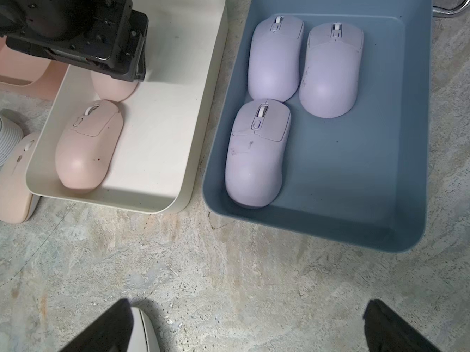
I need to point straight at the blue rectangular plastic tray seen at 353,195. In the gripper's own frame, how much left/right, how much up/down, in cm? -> right by 11 centimetres / down by 3 centimetres
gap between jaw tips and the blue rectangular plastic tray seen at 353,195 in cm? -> about 18 centimetres
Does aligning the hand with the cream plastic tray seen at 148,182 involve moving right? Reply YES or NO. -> NO
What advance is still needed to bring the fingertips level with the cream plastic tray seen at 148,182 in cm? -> about 19 centimetres
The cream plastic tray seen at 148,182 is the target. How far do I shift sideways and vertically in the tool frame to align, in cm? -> left by 11 centimetres / down by 4 centimetres
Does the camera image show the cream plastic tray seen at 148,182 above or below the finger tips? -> above
